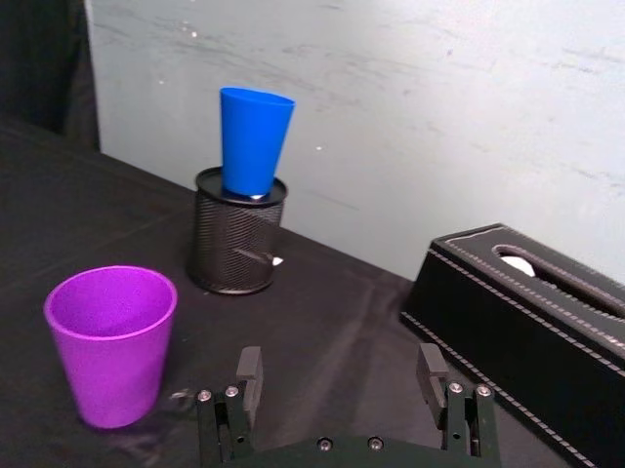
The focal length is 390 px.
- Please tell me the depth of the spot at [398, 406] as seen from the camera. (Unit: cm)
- about 28.7 cm
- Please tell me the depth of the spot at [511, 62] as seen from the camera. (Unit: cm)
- about 55.3 cm
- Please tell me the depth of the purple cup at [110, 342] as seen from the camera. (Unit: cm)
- about 18.1 cm
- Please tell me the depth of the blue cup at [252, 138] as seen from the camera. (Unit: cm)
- about 30.6 cm
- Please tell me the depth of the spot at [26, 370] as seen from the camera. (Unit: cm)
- about 24.9 cm
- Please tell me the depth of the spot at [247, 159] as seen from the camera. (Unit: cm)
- about 31.6 cm
